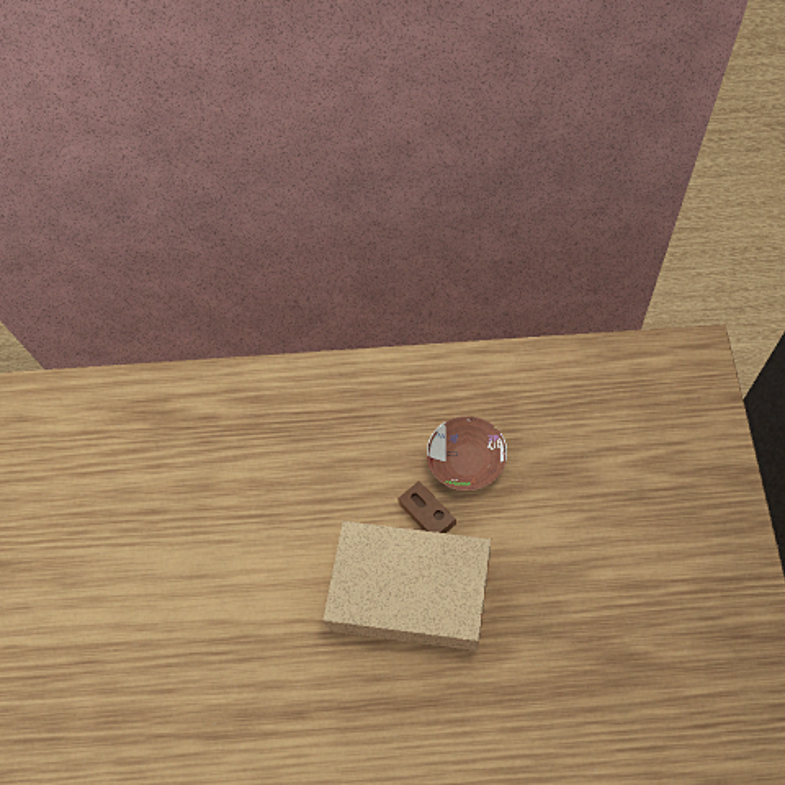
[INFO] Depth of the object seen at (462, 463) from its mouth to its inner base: 2.2 centimetres
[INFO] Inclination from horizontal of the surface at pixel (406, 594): 0 deg
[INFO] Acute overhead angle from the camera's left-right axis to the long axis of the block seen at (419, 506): 50 deg
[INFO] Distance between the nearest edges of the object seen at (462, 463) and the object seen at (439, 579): 6.5 centimetres
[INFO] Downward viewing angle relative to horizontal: 63 deg
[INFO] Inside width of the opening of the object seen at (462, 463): 9.6 centimetres
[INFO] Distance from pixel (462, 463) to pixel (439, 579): 17.0 centimetres
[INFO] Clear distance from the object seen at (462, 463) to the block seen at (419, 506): 1.7 centimetres
